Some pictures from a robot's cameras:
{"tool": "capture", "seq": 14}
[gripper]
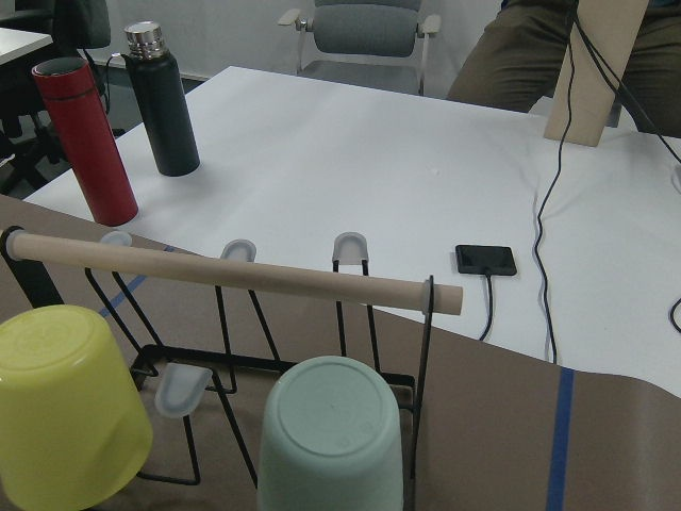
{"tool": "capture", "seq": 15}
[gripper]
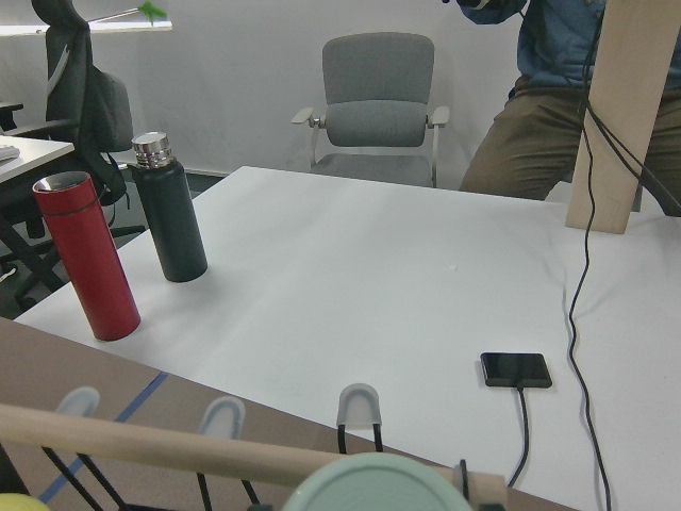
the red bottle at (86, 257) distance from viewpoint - 24.2 inches
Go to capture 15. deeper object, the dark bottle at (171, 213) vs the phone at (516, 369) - the dark bottle
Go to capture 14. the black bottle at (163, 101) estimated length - 9.2 inches
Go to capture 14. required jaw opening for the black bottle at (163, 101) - 2.8 inches
